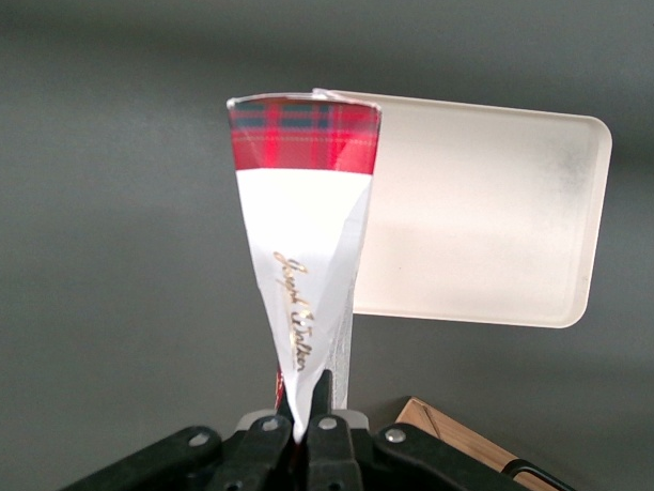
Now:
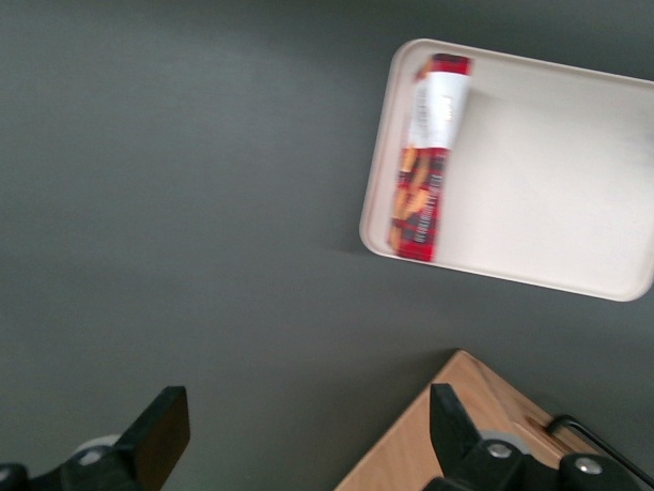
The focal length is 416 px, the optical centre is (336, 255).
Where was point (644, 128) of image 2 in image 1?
[556, 157]
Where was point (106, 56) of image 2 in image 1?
[1, 132]
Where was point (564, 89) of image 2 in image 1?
[475, 126]
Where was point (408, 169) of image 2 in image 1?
hidden
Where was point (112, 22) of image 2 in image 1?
[6, 98]
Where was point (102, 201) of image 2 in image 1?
[9, 285]
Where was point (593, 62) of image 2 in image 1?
[498, 99]
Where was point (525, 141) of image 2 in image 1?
[445, 180]
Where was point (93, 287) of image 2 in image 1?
[6, 379]
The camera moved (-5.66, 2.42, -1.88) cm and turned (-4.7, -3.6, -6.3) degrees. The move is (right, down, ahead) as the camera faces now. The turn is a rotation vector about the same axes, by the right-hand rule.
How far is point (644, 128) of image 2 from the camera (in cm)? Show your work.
Match in image 1: (556, 157)
Lens distortion: small
Corrected for the turn = (556, 157) rotated by (4.7, 3.6, 6.3) degrees = (608, 144)
Shift in x = 608 − 644 = -36 px
Pixels from centre = 608 − 336 = 272 px
Depth = (focal length × move right − pixels from centre × move ahead) ÷ shift = (416 × (-5.66) − 272 × (-1.88)) ÷ (-36) = (-2354.56 − (-511.36)) ÷ (-36) = -1843.2 ÷ (-36) = 51.2 cm
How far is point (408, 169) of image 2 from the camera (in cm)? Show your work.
Match in image 1: hidden, so can't triangulate
Depth by eye ≈ 48.1 cm
